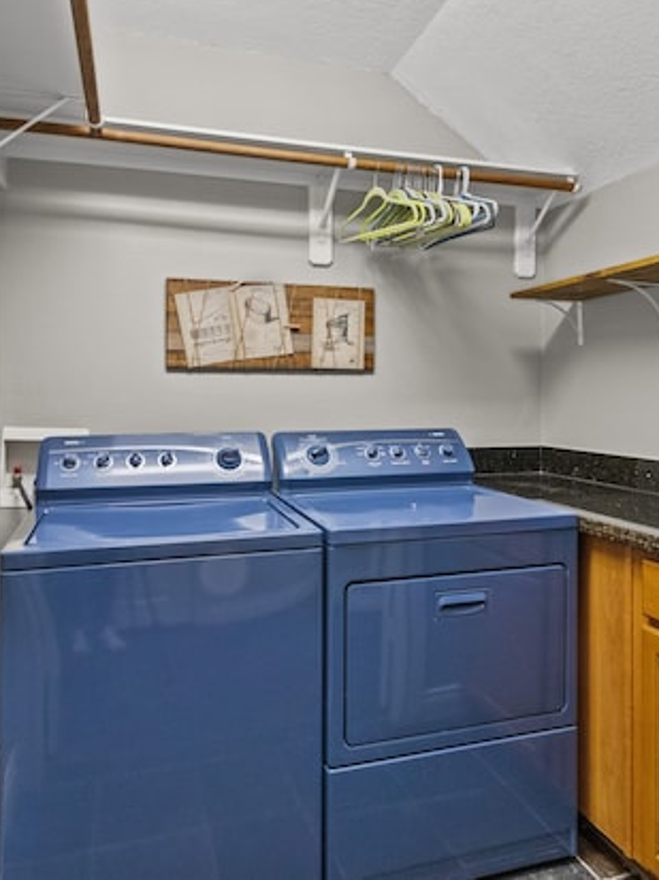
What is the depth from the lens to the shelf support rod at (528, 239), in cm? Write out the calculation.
Edges: (550, 192), (528, 280)
Physical size parallel to the image plane: about 36.3 cm
Apparent size = sqrt((550 - 528)^2 + (280 - 192)^2) = 91 px
Focal length: about 660 px
Distance from the camera = focal length * physical size / apparent size = 660 * 36.3 / 91 = 263.3 cm
